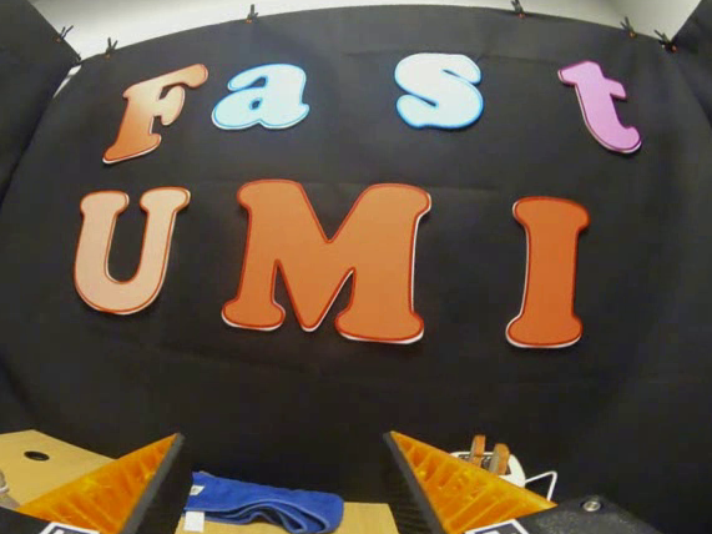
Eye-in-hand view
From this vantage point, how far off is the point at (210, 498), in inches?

21.9 in.

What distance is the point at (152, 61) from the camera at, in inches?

36.2 in.

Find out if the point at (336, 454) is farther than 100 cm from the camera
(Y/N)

N.

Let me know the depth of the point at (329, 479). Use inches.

25.4 in.

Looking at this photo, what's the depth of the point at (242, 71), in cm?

85.4 cm.

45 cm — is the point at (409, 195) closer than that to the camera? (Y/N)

N.

